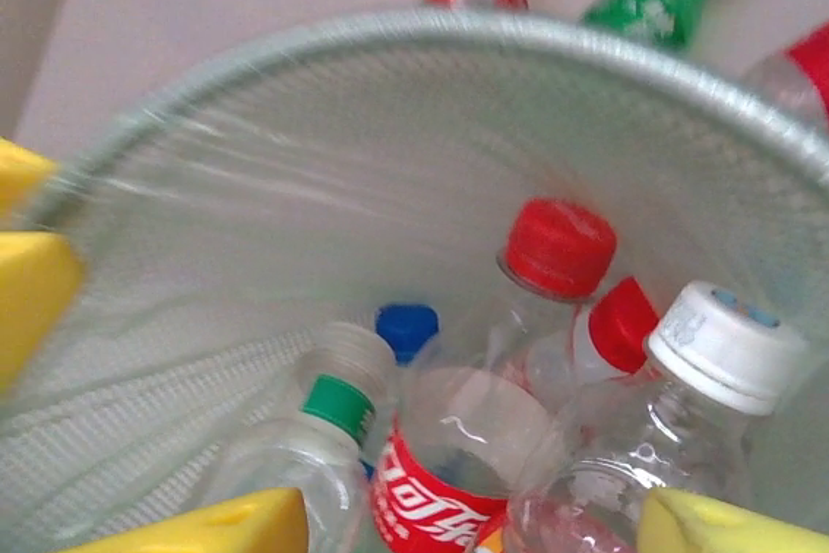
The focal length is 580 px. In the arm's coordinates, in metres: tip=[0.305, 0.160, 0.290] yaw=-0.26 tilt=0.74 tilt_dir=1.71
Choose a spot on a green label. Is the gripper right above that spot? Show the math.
Green label: at (332, 400)
Going straight down, the gripper lands at: (541, 488)
Error right in the picture ~ -0.094 m
Error up in the picture ~ 0.025 m
Picture right, in the arm's axes = (cos(yaw), sin(yaw)) = (cos(-0.26), sin(-0.26)) = (0.966, -0.257)
Picture up, in the arm's axes = (-sin(yaw), cos(yaw)) = (0.257, 0.966)
Move = error right * picture right + error up * picture up = -0.094 * (0.966, -0.257) + 0.025 * (0.257, 0.966) = (-0.084, 0.048) m
New position = tip + move = (0.305, 0.160) + (-0.084, 0.048) = (0.221, 0.208) m
Distance to move = sqrt((-0.084)**2 + 0.048**2) = 0.097 m
Lined up (within 0.02 m)? 0.097 >= 0.02, so no
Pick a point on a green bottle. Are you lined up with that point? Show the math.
Green bottle: at (654, 5)
Going straight down, the gripper lands at: (541, 488)
Error right in the picture ~ 0.036 m
Error up in the picture ~ 0.255 m
Picture right, in the arm's axes = (cos(yaw), sin(yaw)) = (cos(-0.26), sin(-0.26)) = (0.966, -0.257)
Picture up, in the arm's axes = (-sin(yaw), cos(yaw)) = (0.257, 0.966)
Move = error right * picture right + error up * picture up = 0.036 * (0.966, -0.257) + 0.255 * (0.257, 0.966) = (0.100, 0.237) m
New position = tip + move = (0.305, 0.160) + (0.100, 0.237) = (0.405, 0.397) m
Distance to move = sqrt(0.100**2 + 0.237**2) = 0.257 m
Lined up (within 0.02 m)? 0.257 >= 0.02, so no
